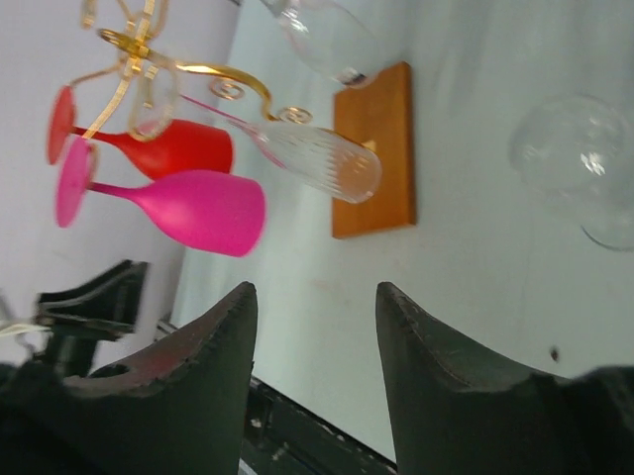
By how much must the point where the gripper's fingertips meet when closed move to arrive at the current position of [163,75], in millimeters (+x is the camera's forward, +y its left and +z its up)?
(125, 98, 123)

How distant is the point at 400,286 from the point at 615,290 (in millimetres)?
214

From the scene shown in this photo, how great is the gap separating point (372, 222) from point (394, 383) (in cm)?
42.4

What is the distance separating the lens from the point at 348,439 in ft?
1.699

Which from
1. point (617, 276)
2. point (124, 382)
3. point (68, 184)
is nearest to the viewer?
point (124, 382)

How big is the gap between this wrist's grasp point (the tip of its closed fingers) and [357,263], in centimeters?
41.1

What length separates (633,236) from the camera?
35.1 centimetres

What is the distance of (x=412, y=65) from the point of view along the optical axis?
548mm

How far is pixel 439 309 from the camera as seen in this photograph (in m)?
0.464

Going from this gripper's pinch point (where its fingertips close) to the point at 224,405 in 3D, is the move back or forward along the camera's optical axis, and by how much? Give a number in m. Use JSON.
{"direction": "back", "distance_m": 0.053}

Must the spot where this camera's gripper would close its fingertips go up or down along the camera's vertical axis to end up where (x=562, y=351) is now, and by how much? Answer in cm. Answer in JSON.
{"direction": "down", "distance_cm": 8.3}

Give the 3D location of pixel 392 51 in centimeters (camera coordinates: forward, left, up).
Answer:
(57.7, -10.3, 25.2)

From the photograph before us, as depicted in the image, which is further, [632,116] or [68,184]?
[632,116]

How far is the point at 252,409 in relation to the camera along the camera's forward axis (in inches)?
25.35

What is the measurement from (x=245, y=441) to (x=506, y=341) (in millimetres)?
428

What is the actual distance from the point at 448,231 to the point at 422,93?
0.595 feet

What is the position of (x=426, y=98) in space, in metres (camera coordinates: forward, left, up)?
(0.523, -0.134, 0.171)

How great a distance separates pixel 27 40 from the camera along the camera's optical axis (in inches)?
27.29

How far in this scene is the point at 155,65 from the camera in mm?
280

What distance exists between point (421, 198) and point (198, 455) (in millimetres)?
459

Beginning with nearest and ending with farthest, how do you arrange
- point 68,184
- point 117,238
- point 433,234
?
point 68,184 → point 433,234 → point 117,238

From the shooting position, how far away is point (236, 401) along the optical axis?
0.110 m

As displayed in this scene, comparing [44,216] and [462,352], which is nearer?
[462,352]

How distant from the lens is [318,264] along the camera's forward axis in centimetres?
60.5

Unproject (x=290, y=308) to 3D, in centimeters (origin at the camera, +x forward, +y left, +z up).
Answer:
(63.0, 3.9, -10.4)

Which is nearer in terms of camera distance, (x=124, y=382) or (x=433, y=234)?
(x=124, y=382)
